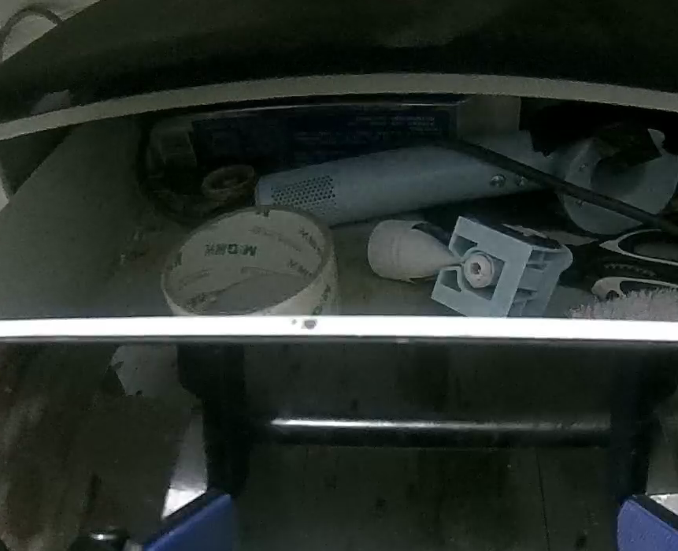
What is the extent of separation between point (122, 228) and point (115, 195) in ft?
0.074

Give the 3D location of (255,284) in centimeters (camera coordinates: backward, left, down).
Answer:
(-32.0, 4.6, 0.5)

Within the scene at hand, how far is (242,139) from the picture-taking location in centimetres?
39.4

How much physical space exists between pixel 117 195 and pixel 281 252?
0.129 m

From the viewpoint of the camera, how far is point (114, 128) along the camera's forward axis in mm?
359

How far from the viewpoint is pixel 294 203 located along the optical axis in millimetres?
341

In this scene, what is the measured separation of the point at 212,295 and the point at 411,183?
131 millimetres

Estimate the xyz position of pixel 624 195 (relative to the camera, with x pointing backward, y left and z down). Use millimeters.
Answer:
(-321, -168, -52)

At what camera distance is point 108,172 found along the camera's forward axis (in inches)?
13.85

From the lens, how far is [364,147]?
1.248 ft

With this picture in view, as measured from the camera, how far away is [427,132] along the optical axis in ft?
1.199

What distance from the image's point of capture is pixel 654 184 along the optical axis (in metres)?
0.316

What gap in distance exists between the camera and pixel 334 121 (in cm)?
37.5

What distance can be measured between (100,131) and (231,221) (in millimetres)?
116

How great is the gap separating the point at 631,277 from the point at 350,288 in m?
0.157

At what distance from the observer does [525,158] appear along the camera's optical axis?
1.094 ft

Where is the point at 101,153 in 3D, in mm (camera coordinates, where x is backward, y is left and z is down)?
(-343, 150, -80)

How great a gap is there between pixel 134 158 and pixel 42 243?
11.8cm
